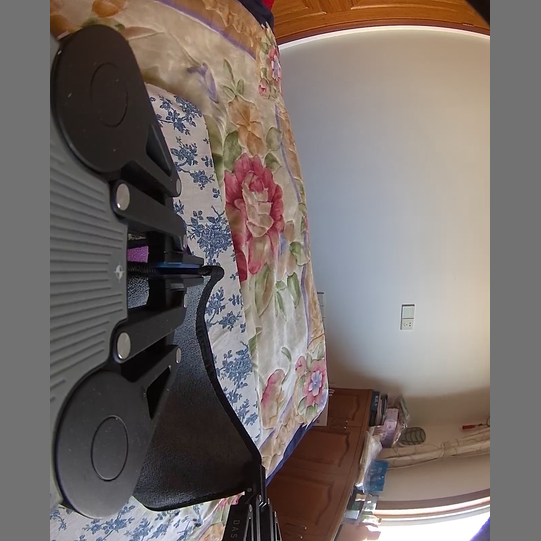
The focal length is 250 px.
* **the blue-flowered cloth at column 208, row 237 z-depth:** 13.2in
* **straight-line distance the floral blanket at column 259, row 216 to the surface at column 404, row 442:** 69.1in
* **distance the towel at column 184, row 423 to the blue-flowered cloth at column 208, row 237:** 9.2in
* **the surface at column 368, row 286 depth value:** 52.0in
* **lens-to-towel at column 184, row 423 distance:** 7.4in
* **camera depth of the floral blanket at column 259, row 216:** 19.9in
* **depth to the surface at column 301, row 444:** 44.2in
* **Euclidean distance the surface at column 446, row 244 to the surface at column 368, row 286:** 20.3in
